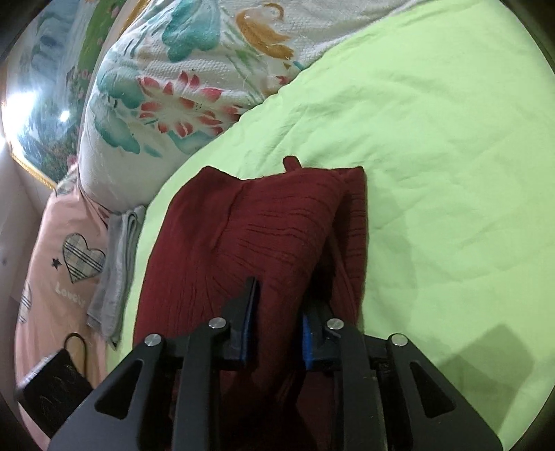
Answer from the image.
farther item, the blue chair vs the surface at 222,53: Not in frame
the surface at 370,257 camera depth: 11.7 centimetres
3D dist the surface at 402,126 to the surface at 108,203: 91.7 centimetres
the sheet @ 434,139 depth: 10.5 centimetres
